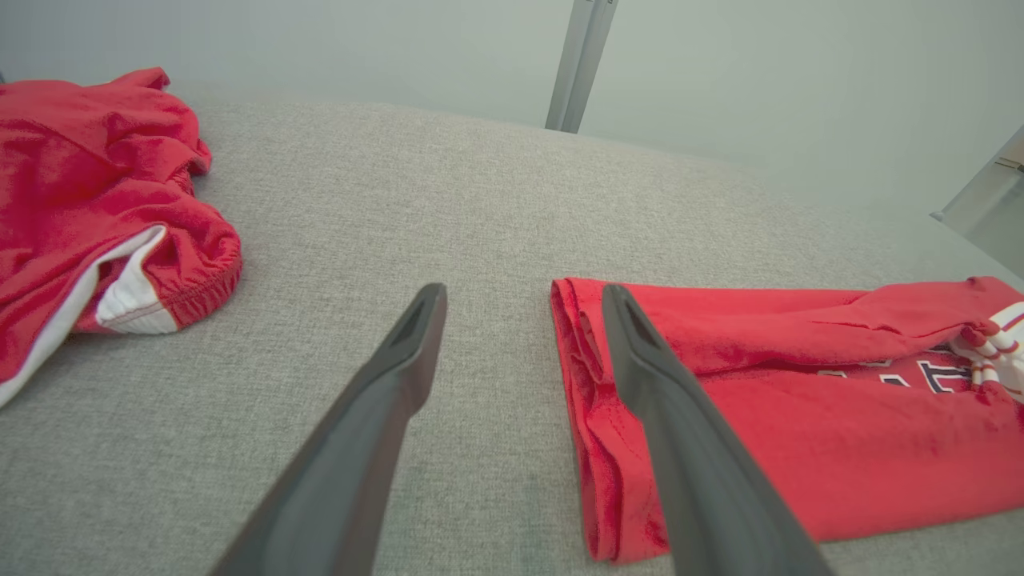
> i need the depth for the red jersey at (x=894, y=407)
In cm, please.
19.5
